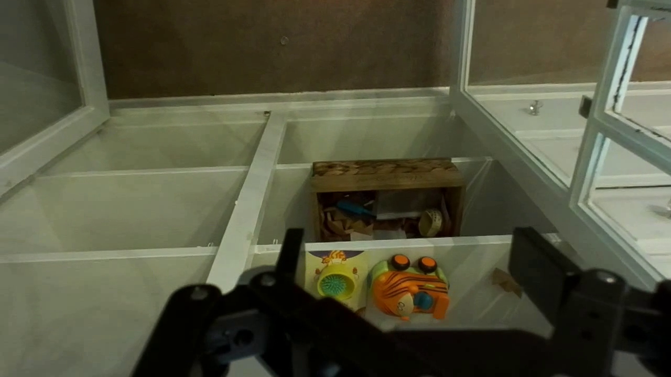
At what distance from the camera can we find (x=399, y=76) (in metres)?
1.12

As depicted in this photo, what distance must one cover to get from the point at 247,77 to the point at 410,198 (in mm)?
621

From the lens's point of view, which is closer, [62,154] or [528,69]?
[62,154]

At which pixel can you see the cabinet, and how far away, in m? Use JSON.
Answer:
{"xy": [257, 183], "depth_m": 0.732}

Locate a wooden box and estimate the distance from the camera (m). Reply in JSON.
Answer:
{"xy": [388, 181], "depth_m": 0.735}

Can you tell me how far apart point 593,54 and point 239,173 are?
3.267 feet

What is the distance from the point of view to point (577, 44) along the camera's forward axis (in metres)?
1.04

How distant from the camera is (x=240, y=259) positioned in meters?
0.54

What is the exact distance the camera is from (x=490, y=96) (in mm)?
1039

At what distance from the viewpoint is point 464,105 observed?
2.847ft

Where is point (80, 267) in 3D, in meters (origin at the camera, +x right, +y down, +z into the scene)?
(-0.399, 0.119, 0.599)

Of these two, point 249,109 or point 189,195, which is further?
point 249,109

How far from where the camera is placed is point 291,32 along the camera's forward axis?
3.475 ft

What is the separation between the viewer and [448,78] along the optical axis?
3.685 ft

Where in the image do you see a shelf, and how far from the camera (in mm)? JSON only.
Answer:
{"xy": [474, 298], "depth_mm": 641}

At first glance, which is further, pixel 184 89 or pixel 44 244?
pixel 184 89

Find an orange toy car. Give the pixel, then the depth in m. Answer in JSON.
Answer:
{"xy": [406, 290], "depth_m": 0.559}

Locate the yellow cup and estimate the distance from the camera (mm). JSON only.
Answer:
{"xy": [338, 269], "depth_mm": 586}

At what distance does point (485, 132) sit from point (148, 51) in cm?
93.6

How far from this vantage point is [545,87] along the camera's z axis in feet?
3.55

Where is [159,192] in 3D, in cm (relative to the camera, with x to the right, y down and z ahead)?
(-40.4, 0.4, 87.1)

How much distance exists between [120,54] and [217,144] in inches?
14.50
